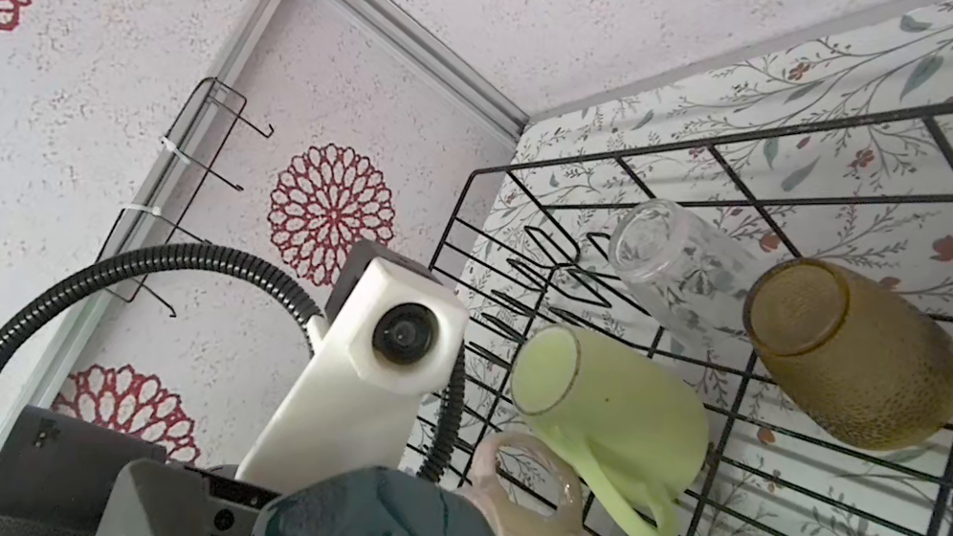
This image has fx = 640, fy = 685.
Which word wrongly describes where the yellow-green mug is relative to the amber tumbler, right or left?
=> Right
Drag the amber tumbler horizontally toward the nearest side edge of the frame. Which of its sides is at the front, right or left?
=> Right
